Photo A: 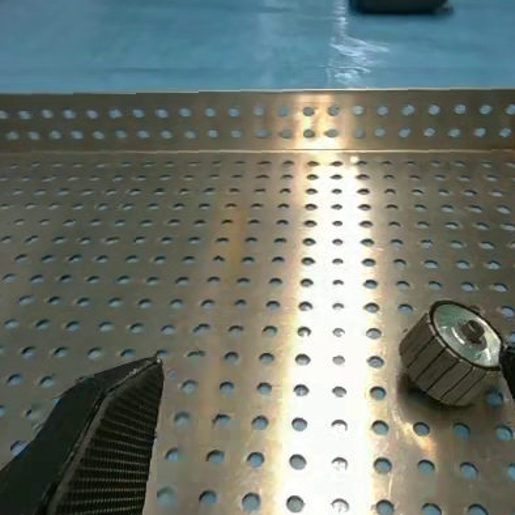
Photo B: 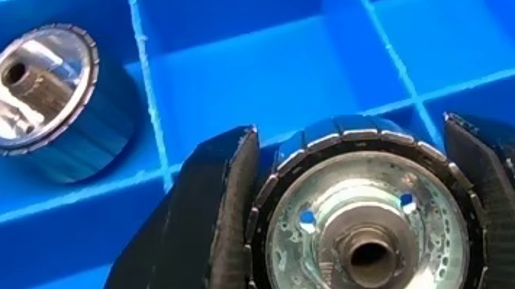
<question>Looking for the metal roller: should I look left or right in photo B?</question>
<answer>left</answer>
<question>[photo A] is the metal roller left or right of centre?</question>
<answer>right</answer>
